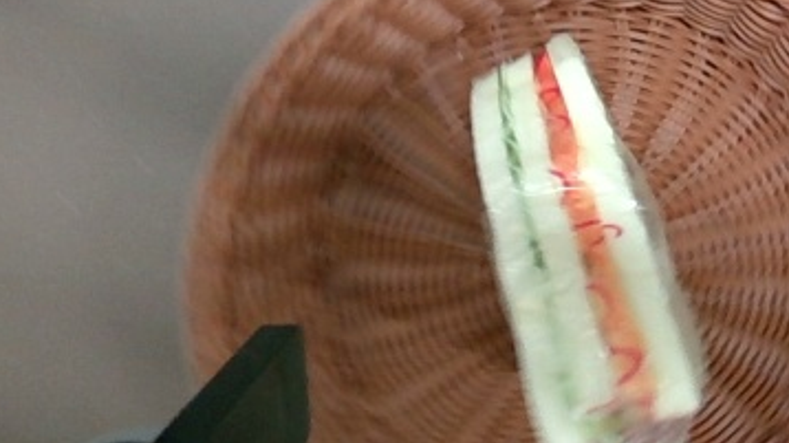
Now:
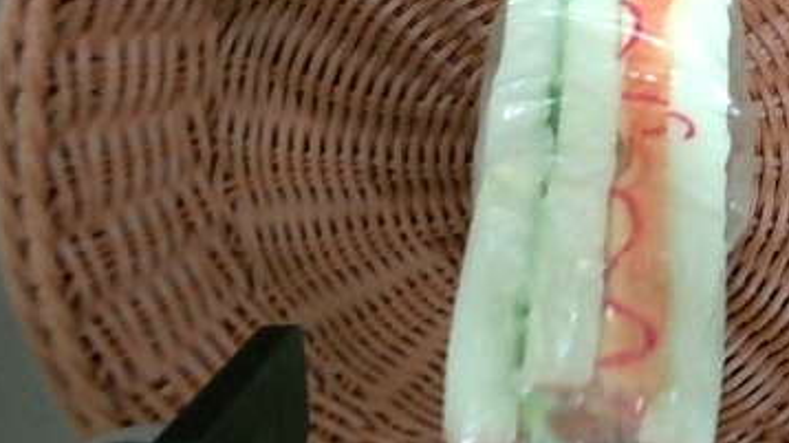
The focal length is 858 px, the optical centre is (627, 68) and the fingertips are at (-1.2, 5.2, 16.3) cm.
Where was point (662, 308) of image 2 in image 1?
[639, 339]
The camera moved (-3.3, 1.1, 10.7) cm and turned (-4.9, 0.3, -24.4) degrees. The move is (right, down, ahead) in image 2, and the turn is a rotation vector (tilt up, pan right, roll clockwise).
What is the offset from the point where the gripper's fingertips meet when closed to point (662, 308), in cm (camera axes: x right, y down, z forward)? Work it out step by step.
Same point in image 1: (639, 339)
Lens distortion: small
Without the rotation = (639, 339) rotated by (4.9, -0.3, 24.4) degrees = (539, 243)
Shift in x = 539 − 662 = -123 px
Pixels from centre = 539 − 627 = -88 px
Depth = (focal length × move right − pixels from centre × move ahead) ÷ shift = (858 × (-3.3) − (-88) × 10.7) ÷ (-123) = (-2831.4 − (-941.6)) ÷ (-123) = -1889.8 ÷ (-123) = 15.4 cm
Right of the camera = (x − centre x) × depth ÷ focal length = (662 − 627) × 15.4 ÷ 858 = 0.6 cm
Down from the camera = (y − centre y) × depth ÷ focal length = (308 − 68) × 15.4 ÷ 858 = 4.3 cm
Offset = (right, down, depth) − fingertips = (0.6, 4.3, 15.4) − (-1.2, 5.2, 16.3) = (1.8, -0.9, -0.9) cm
Would the fingertips close on that exact spot? maybe
